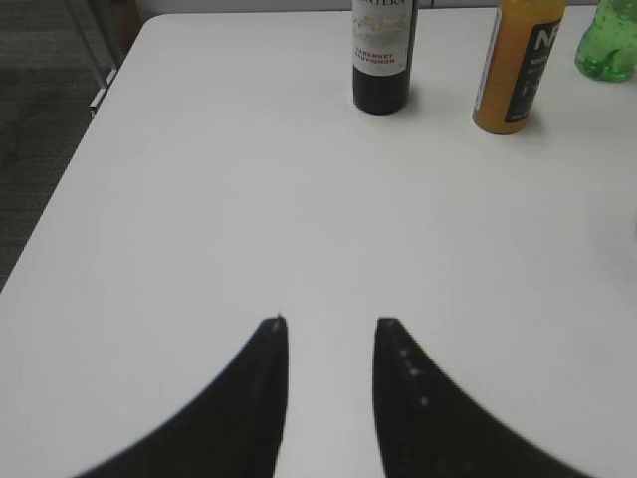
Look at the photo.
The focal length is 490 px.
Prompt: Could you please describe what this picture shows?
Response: A white tabletop is seen from above, with a few bottles standing along its far edge and two dark gripper fingers at the bottom of the view.

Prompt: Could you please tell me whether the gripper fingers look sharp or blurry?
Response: The dark gripper fingers look blurry.

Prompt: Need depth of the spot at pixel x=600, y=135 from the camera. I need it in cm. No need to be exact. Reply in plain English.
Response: About 48 centimeters.

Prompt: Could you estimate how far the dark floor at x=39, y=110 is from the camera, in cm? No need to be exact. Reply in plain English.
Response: The dark floor at x=39, y=110 sits about 182 centimeters away.

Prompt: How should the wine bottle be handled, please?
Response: Please grip it firmly around its body and keep it upright, as it may be breakable.

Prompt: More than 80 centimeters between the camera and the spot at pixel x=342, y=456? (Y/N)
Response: N

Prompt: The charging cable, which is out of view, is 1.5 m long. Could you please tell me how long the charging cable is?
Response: It is 1.5 m long.

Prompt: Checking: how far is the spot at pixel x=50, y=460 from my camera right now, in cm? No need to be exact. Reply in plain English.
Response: Estimated at 33 centimeters.

